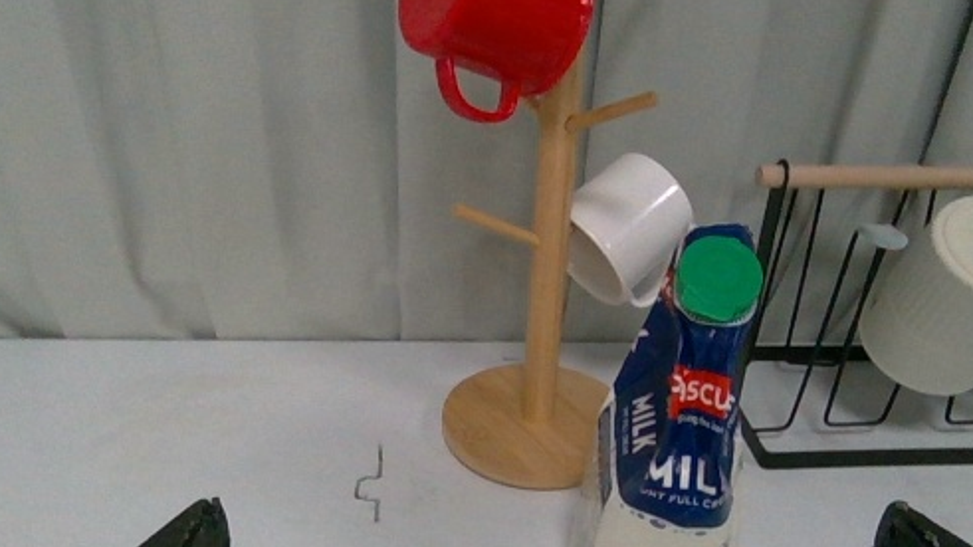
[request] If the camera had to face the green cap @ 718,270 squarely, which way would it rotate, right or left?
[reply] Right.
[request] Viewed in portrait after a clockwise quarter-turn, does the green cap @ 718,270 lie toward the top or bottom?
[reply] Bottom.
